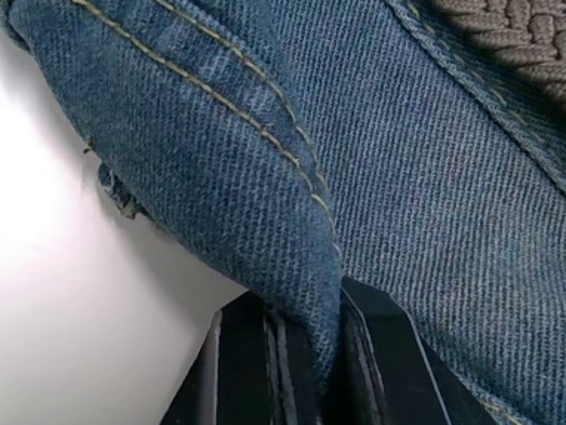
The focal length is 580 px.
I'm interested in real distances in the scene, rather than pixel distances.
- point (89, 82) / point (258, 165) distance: 0.03 meters
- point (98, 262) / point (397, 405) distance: 0.06 meters
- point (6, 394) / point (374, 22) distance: 0.09 meters
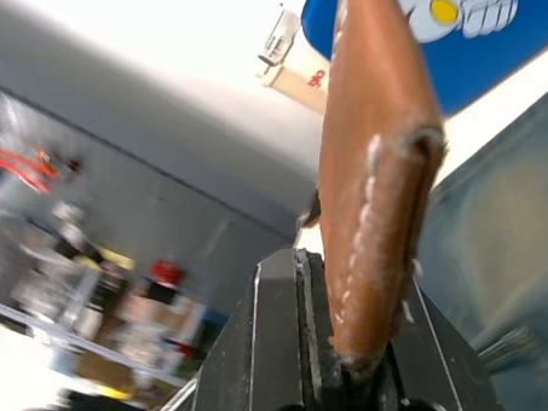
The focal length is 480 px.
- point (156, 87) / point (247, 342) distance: 0.98 meters
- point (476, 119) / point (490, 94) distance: 0.03 meters
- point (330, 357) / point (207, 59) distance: 0.89 meters
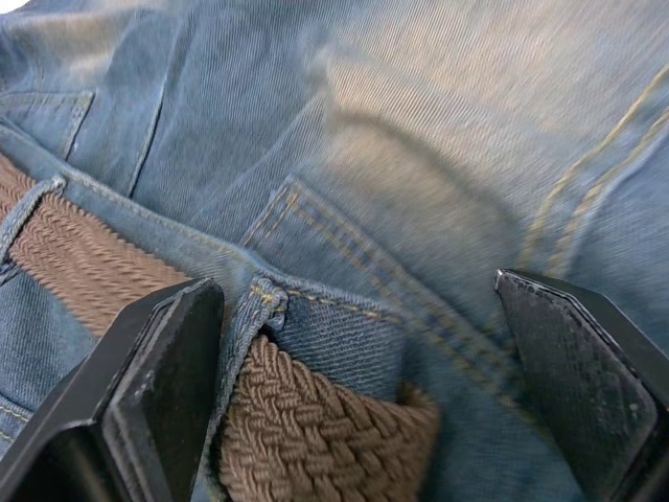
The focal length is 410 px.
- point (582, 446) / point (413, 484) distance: 0.03 meters
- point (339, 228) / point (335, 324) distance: 0.03 meters
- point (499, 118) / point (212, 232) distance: 0.09 meters
